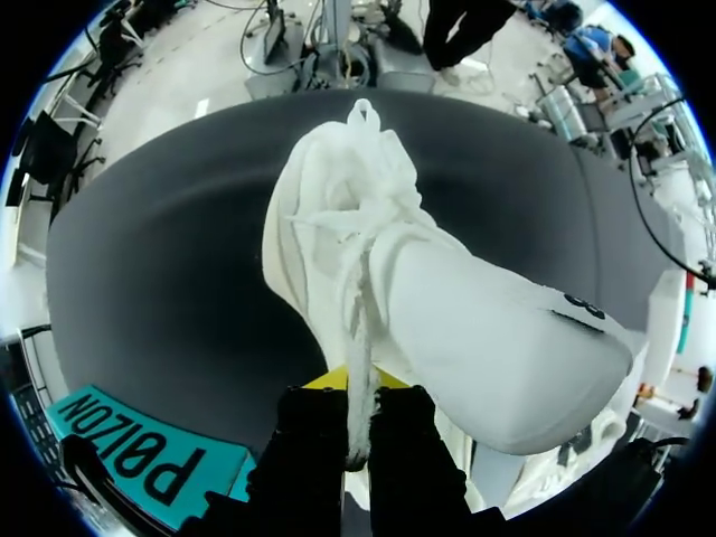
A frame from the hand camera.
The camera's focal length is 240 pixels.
Q1. Depth-wise, which is further back, the point at column 415, row 86 or the point at column 191, row 302?
A1. point at column 415, row 86

Q2. Quick one: depth of the point at column 484, row 209, in cm? Leave out the unit.
A2. 22.1

Q3. Estimate how far from the lens the point at column 173, row 246 is. Report lengths in cm. Leave out the unit.
A3. 19.8

Q4. How far does the point at column 295, row 79 lie from the point of view of this shot, in cm? Leave out the unit.
A4. 68.2

Q5. Range to the point at column 471, row 196, in cm? Leave out the unit.
A5. 22.0

Q6. Give the depth of the point at column 219, row 243 relative to the camera. Report lengths in cm. Leave out the unit.
A6. 20.2

